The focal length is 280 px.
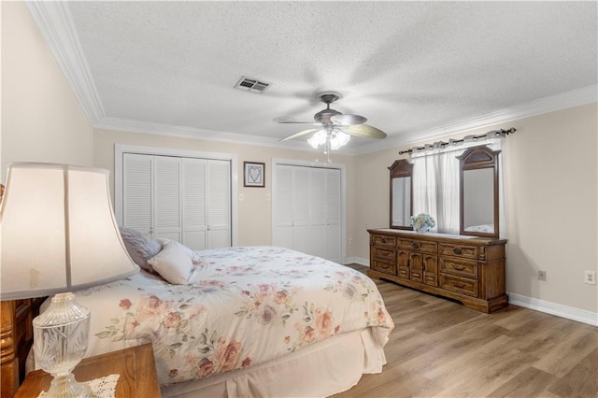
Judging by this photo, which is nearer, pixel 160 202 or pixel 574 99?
pixel 574 99

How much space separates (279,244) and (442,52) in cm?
378

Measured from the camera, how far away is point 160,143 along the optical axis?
161 inches

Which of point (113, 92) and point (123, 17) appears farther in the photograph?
point (113, 92)

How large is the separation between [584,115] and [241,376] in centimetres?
409

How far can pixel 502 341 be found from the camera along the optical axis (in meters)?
2.58

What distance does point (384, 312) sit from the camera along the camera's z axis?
7.14 feet

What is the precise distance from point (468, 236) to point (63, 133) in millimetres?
4536

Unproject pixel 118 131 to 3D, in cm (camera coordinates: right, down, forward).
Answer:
(-245, -92, 382)

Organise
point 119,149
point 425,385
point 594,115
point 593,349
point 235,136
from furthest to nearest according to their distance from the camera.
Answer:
point 235,136 → point 119,149 → point 594,115 → point 593,349 → point 425,385

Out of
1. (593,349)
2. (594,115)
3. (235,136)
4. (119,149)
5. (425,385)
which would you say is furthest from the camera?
(235,136)

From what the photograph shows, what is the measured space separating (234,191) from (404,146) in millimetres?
2992

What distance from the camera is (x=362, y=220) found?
5.76 m

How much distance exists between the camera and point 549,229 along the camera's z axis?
321 centimetres

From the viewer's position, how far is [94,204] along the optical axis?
82cm

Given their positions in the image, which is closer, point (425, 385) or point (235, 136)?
point (425, 385)

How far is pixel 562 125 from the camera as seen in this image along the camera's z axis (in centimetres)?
312

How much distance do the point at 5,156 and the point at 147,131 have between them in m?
2.96

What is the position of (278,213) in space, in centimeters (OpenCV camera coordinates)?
(-36, 26, 507)

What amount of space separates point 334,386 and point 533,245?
2.99m

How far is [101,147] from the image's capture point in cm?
373

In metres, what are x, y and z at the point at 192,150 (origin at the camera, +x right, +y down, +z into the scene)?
(-1.63, -0.73, 4.30)

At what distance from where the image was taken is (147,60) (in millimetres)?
2258
